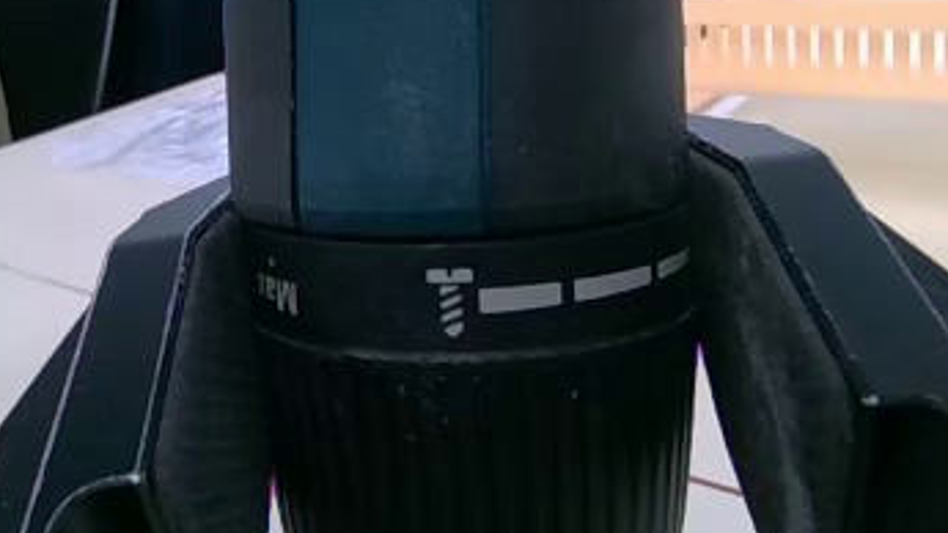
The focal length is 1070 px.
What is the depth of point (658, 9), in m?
0.08
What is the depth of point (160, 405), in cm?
6.5
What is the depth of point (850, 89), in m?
0.51
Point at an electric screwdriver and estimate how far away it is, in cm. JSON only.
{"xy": [454, 9], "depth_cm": 7.5}
